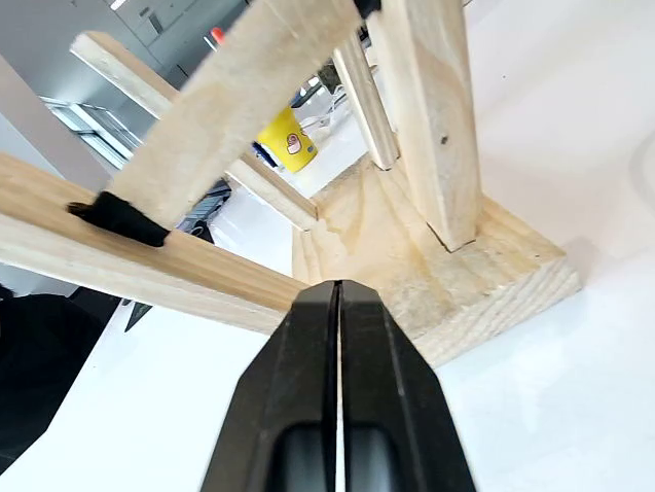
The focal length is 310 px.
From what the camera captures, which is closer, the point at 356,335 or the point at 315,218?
the point at 356,335

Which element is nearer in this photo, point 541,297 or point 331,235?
point 541,297

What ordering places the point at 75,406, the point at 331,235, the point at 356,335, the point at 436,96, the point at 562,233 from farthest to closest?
1. the point at 75,406
2. the point at 331,235
3. the point at 562,233
4. the point at 436,96
5. the point at 356,335

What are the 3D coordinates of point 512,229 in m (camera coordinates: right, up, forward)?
(0.073, 0.007, 0.123)

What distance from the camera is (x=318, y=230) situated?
24.4 centimetres

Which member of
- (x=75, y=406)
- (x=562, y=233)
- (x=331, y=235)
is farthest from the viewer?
(x=75, y=406)

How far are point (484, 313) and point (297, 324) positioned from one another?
8.0cm

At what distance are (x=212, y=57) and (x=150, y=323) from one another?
0.476 meters

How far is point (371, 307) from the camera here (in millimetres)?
76

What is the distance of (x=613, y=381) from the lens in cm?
9.0

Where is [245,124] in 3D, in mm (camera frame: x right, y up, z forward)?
(-24, 35, 94)

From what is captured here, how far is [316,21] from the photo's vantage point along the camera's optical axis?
0.278ft

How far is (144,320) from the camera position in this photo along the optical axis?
1.669 feet

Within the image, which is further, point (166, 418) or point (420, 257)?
point (166, 418)

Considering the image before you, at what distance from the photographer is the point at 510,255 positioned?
0.116m

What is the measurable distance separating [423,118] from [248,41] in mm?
56

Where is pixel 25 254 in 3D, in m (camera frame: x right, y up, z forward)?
(-0.081, -0.002, 0.085)

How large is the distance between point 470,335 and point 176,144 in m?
0.121

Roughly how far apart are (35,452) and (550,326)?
2.025ft

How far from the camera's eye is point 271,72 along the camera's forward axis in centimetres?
8.9

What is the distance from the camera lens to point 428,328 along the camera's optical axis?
117 millimetres

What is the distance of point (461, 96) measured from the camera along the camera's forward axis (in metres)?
0.099

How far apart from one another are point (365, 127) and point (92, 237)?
0.188 metres
